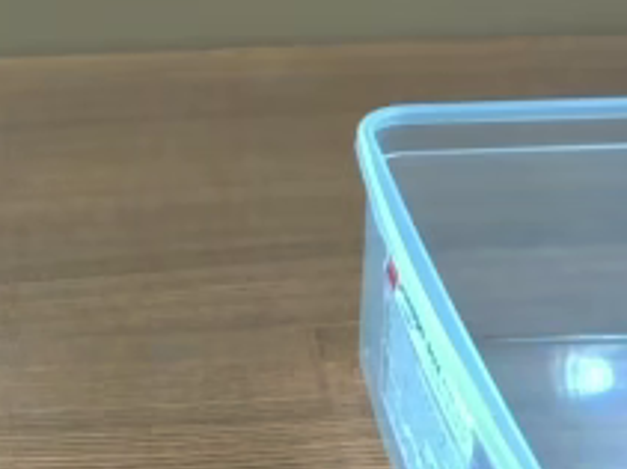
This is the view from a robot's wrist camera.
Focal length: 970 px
Which lies at a shorter distance from the camera: the spot at (459, 72) or the spot at (453, 274)?
The spot at (453, 274) sits closer.
How far from the camera would you say the spot at (429, 402) is, in centimetres?
The depth is 26.4 cm.
Give the depth of the spot at (580, 16) relative to the camera. Measure in centimetres.
About 67.0 cm.
The spot at (331, 422) is it farther from camera than the spot at (473, 28)?
Nope
the spot at (352, 108) further than 90 cm from cam
Nope
